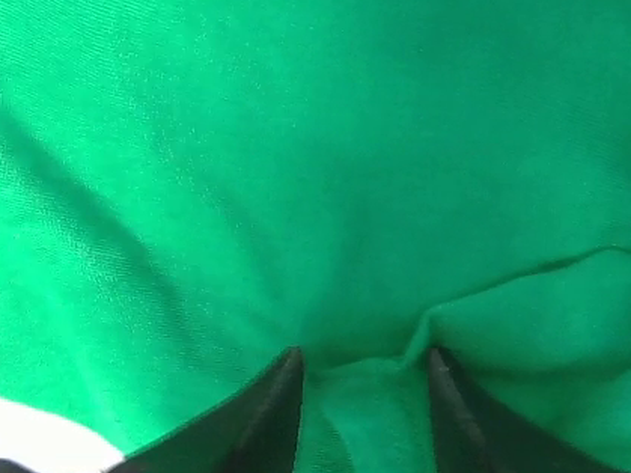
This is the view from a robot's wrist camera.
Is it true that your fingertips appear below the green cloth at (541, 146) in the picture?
Yes.

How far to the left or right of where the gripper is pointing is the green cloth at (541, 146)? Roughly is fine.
4 cm right or so.

